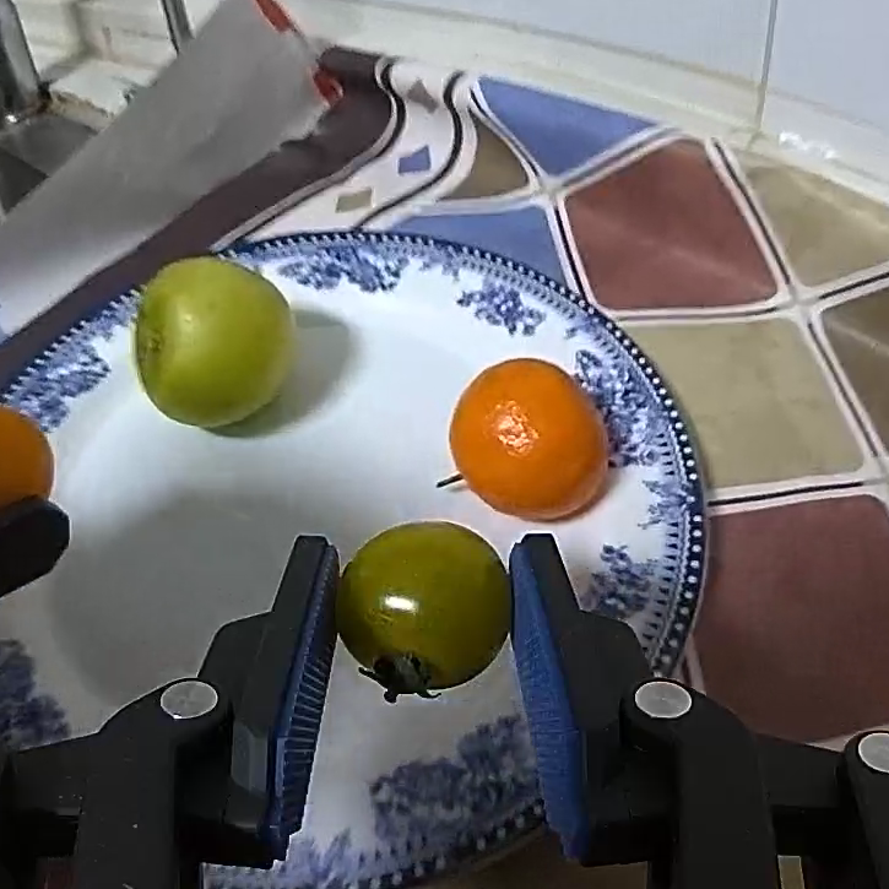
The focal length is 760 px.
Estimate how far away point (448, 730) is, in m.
0.148
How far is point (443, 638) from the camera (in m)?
0.111
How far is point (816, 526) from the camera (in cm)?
18.2
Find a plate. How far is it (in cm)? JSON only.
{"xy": [183, 519], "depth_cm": 20.0}
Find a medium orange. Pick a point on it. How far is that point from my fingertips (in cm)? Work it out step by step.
Where the fingertips would meet: at (428, 562), depth ≈ 12.9 cm
Medium orange: at (531, 448), depth ≈ 17.3 cm
Forward = object depth − fingertip depth = 17.3 − 12.9 = 4.4 cm
Right of the fingertips ≈ 2.4 cm
Down from the fingertips ≈ -1.5 cm
Total distance = √(forward² + right² + down²) = √(4.4² + 2.4² + (-1.5)²) = 5.2 cm
